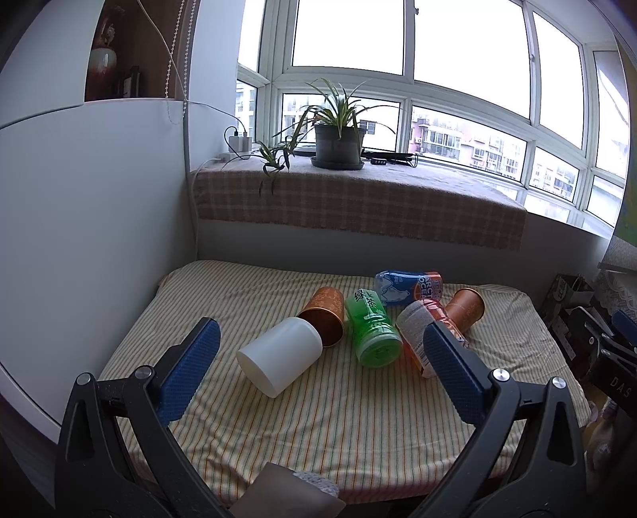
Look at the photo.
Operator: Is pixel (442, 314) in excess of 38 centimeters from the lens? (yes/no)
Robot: No.
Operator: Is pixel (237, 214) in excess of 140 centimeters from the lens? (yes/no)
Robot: No.
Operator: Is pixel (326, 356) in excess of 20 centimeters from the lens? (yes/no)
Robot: Yes.
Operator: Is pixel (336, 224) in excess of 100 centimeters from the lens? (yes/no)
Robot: No.
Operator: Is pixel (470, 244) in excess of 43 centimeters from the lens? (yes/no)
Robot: Yes.
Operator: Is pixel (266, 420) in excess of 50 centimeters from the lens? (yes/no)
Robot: No.
